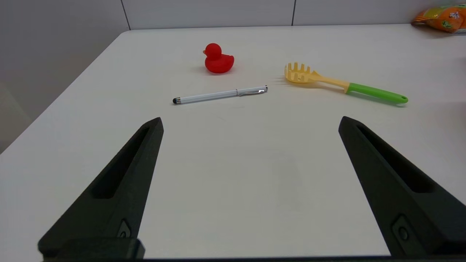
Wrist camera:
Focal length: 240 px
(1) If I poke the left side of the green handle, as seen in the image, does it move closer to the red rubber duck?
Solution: no
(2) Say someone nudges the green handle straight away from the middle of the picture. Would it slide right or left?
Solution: right
